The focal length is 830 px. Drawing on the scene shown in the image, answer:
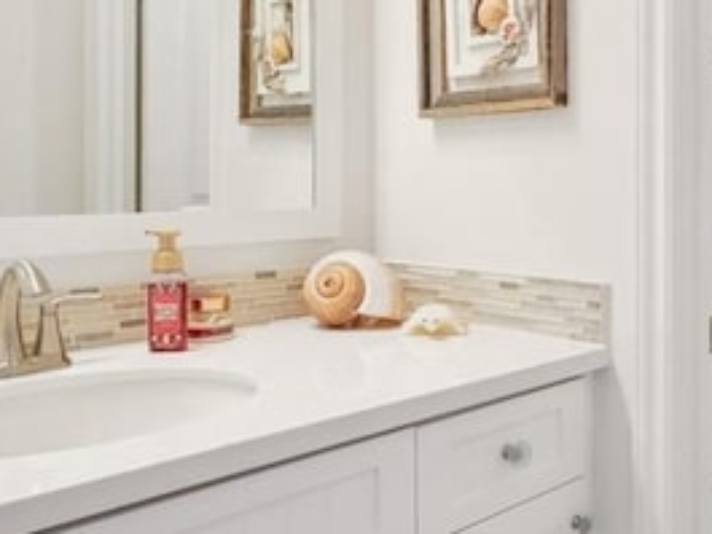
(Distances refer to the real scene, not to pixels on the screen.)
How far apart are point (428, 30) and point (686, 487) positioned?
0.90m

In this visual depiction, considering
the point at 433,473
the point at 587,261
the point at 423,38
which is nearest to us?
the point at 433,473

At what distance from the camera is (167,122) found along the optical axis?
4.87 feet

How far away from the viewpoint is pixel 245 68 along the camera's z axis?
157cm

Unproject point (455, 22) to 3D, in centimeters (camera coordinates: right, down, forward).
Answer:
(18, -44, 145)

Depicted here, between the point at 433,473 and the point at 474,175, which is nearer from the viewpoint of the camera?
the point at 433,473

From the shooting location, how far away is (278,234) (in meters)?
1.59

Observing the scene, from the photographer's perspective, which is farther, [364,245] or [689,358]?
[364,245]

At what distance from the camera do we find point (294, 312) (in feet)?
5.32

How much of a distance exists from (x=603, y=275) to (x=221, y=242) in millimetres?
672

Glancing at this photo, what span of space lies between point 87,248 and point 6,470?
1.98 feet

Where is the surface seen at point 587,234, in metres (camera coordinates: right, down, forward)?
(0.36, -0.05, 1.27)

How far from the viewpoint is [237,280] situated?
1.56 metres

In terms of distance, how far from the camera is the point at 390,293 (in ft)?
4.92

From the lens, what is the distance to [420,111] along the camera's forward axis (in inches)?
61.2

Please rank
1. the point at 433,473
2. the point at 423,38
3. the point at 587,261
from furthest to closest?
the point at 423,38, the point at 587,261, the point at 433,473

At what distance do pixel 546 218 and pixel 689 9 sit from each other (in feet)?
1.32

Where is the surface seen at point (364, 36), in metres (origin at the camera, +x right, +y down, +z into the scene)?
(0.02, -0.46, 1.67)

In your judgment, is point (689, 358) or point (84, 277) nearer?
point (689, 358)

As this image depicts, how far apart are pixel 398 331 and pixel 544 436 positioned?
14.1 inches

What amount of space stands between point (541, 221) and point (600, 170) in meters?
0.15

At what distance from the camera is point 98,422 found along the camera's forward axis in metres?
1.25

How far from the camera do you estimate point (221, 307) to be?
1.44m
